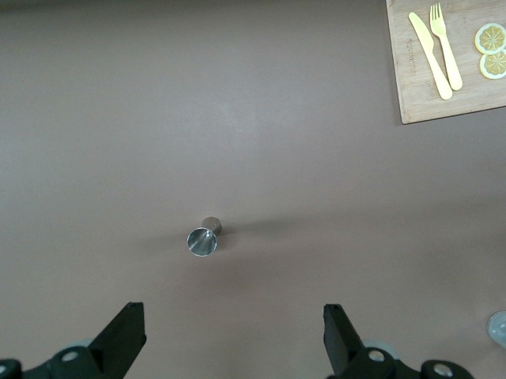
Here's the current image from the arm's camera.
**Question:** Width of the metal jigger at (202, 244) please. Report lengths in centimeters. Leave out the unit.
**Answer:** 4.3

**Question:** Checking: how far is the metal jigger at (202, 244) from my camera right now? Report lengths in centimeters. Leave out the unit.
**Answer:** 50.5

